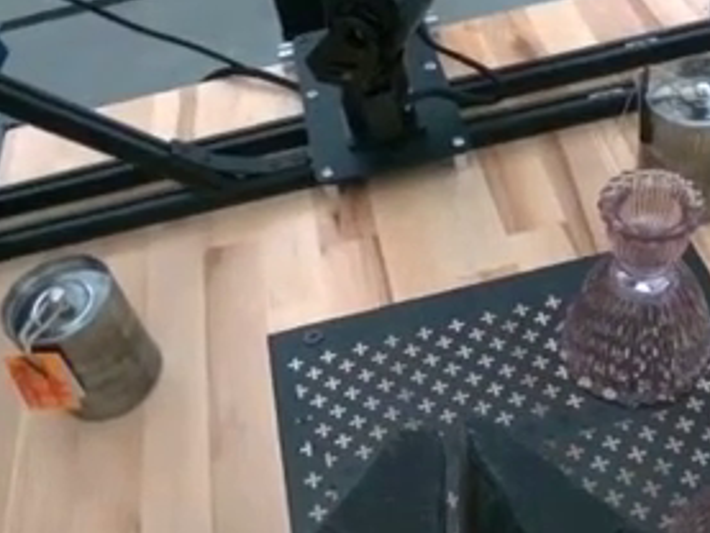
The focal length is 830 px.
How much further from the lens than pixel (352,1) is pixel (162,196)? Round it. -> 13 cm
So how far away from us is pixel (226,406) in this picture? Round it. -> 57 cm
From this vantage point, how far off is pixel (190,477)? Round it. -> 53 cm
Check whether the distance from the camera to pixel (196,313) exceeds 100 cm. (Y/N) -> N
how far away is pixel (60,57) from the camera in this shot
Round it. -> 248 cm
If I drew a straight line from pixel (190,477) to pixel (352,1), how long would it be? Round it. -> 34 cm
